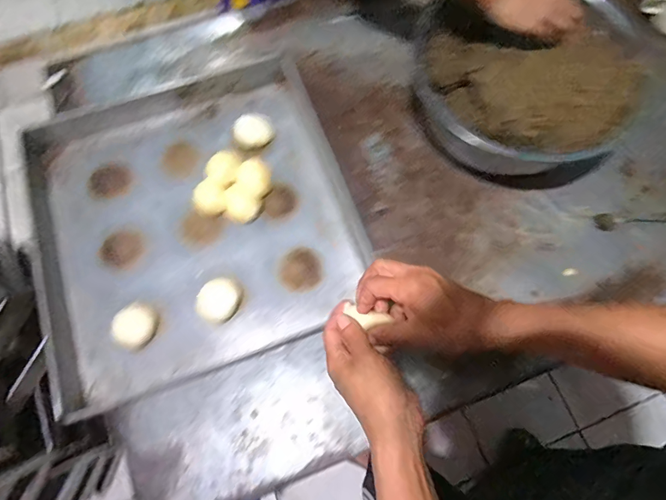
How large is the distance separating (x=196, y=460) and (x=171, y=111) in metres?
0.568

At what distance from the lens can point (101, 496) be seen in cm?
118.7

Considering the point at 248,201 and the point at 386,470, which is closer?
the point at 386,470

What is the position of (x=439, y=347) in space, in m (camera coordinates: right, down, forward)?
(0.103, 0.095, 0.410)

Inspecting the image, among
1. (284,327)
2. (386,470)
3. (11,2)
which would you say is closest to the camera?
(386,470)

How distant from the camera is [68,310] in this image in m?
0.632

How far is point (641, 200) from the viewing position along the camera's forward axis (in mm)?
701

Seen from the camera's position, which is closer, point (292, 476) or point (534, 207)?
point (292, 476)

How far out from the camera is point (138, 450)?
583 mm

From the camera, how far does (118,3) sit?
1990 millimetres

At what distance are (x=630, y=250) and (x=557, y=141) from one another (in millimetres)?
205

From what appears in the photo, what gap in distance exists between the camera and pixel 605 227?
0.672 metres

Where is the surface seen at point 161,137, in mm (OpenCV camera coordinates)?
(-302, -198, 744)

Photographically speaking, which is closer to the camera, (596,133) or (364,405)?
(364,405)

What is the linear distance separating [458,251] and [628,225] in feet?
0.903

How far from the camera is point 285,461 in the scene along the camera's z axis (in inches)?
22.61

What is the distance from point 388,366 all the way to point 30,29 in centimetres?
217.2

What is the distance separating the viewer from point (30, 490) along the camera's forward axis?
86.6cm

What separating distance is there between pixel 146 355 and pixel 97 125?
1.304ft

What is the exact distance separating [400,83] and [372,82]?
5.0cm

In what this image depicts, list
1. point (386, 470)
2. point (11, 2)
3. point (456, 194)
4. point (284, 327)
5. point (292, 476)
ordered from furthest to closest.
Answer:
point (11, 2) > point (456, 194) > point (284, 327) > point (292, 476) > point (386, 470)

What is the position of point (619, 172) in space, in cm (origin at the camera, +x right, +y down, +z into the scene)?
(47.6, -12.9, 70.2)

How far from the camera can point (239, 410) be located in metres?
0.590
